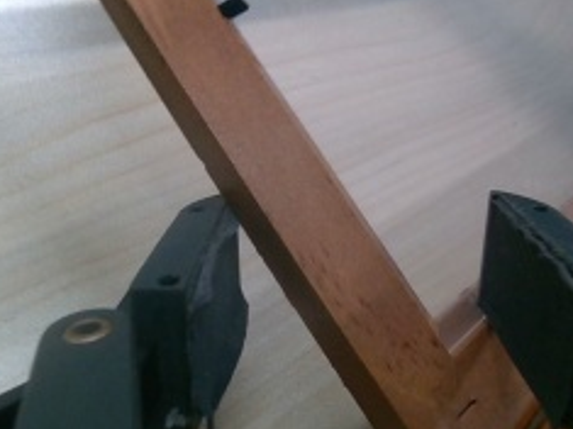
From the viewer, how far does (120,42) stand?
0.612 ft

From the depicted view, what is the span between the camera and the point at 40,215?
0.456 feet

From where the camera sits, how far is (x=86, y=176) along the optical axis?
151 millimetres

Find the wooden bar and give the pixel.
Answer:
(281,201)

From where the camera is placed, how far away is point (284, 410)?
133mm

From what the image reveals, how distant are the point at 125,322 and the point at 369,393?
0.133 ft

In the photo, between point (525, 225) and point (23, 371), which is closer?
point (525, 225)

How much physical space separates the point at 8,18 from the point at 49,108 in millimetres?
41

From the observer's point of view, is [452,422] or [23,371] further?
[23,371]

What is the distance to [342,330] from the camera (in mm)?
85

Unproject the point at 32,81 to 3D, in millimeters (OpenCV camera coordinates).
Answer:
(-77, -40, 163)

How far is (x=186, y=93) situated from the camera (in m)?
0.090

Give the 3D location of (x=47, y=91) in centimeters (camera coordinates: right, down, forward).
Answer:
(-7.2, -3.7, 16.3)

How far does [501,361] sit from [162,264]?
2.43 inches

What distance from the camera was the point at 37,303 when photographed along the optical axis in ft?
0.415

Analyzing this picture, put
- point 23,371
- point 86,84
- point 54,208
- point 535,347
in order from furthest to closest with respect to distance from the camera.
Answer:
1. point 86,84
2. point 54,208
3. point 23,371
4. point 535,347

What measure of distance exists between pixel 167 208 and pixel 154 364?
0.087m

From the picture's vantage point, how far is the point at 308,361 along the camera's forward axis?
0.143 metres
